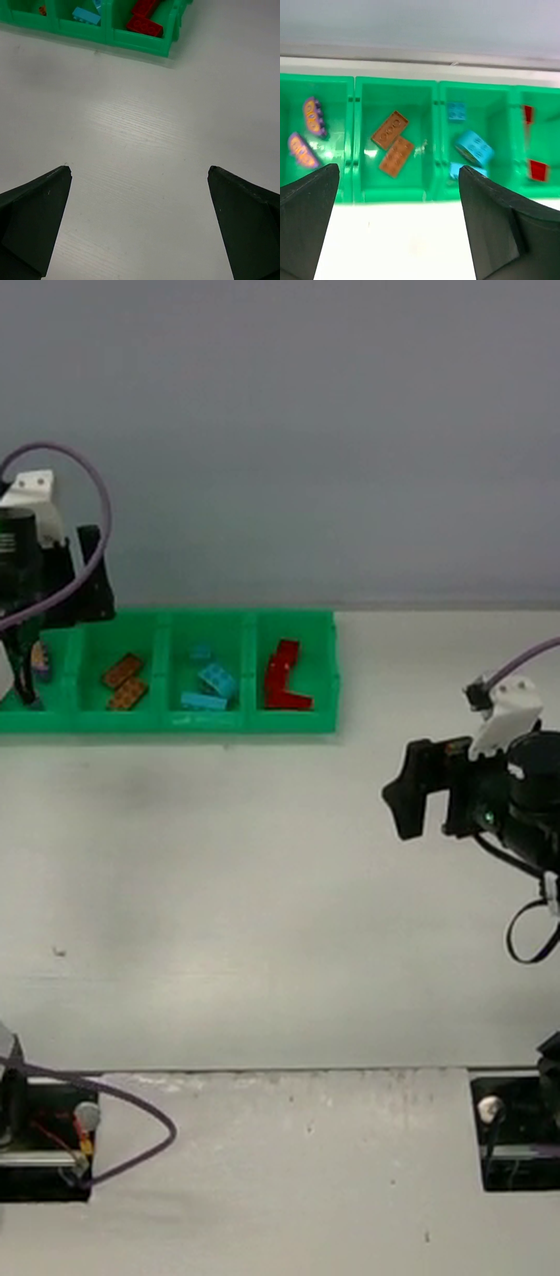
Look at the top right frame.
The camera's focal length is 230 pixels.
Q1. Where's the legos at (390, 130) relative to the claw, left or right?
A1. left

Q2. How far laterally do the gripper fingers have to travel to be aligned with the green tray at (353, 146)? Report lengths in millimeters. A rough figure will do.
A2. left: 63

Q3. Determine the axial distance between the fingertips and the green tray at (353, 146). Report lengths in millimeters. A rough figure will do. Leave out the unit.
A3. 106

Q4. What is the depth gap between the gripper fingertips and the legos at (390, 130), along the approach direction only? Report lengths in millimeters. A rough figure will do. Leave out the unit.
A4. 177

